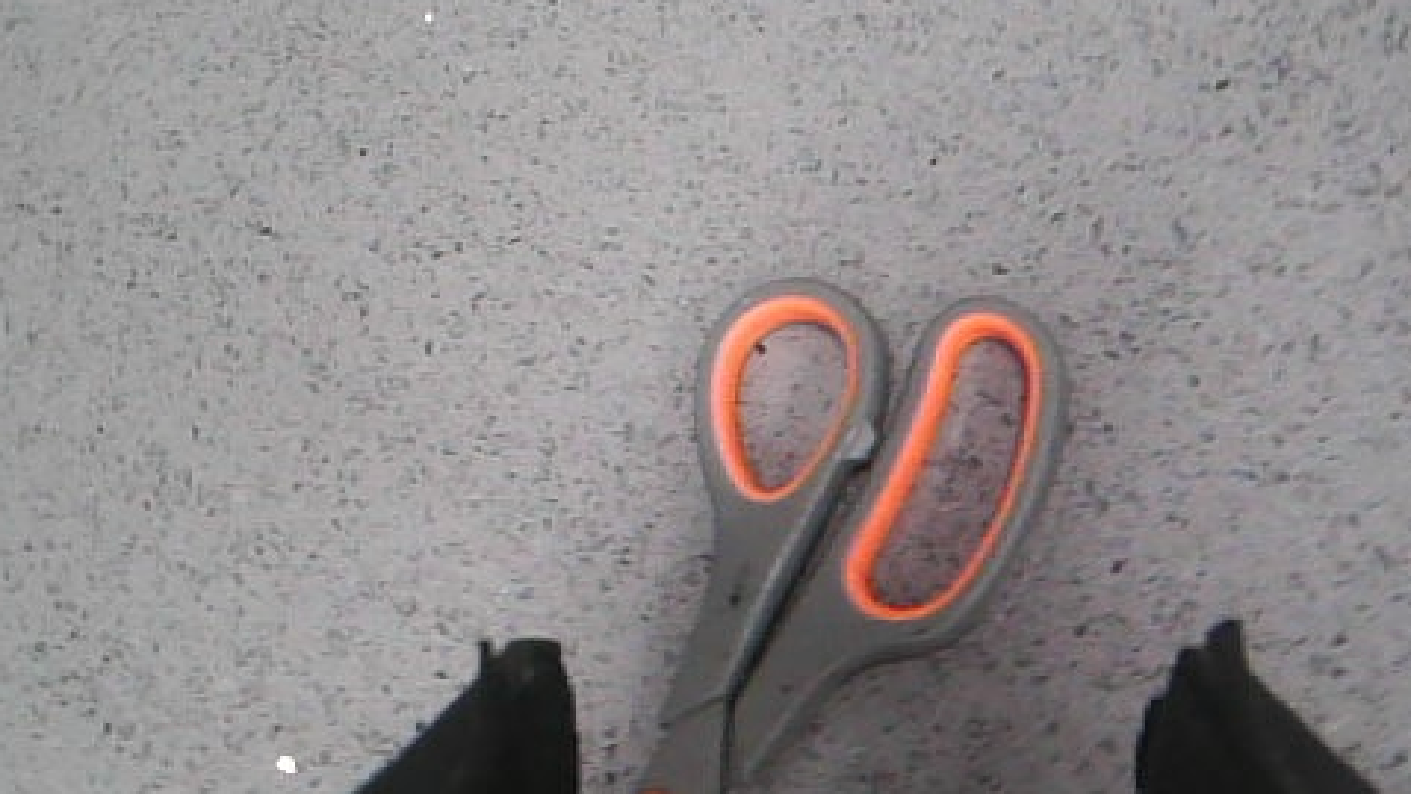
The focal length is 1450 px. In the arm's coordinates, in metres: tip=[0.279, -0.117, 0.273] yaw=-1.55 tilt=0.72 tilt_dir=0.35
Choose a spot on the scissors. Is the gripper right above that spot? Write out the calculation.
Scissors: at (789, 621)
Where the gripper would land: (1076, 788)
Gap right in the picture ≈ -0.053 m
Gap up in the picture ≈ 0.029 m
Picture right, in the arm's axes = (cos(yaw), sin(yaw)) = (cos(-1.55), sin(-1.55)) = (0.021, -1.000)
Picture up, in the arm's axes = (-sin(yaw), cos(yaw)) = (1.000, 0.021)
Move = gap right × picture right + gap up × picture up = -0.053 × (0.021, -1.000) + 0.029 × (1.000, 0.021) = (0.028, 0.054) m
New position = tip + move = (0.279, -0.117) + (0.028, 0.054) = (0.307, -0.063) m
Length of the move = √(0.028² + 0.054²) = 0.061 m
Lined up (within 0.02 m)? 0.061 ≥ 0.02, so no
